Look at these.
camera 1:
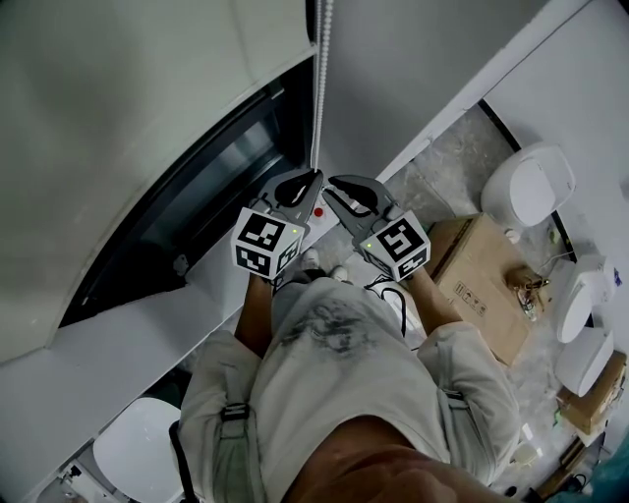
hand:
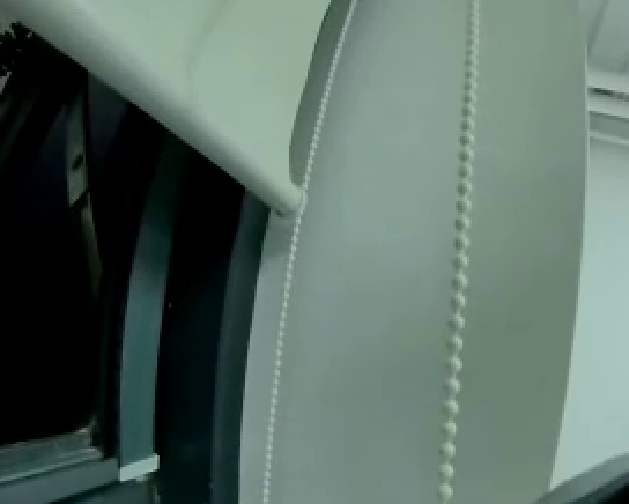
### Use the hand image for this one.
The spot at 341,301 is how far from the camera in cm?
~24.6 cm

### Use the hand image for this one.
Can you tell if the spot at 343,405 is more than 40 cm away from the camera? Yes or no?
no

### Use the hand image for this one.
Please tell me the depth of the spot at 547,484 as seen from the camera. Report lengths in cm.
~14.8 cm

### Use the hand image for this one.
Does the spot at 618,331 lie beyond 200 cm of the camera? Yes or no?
no

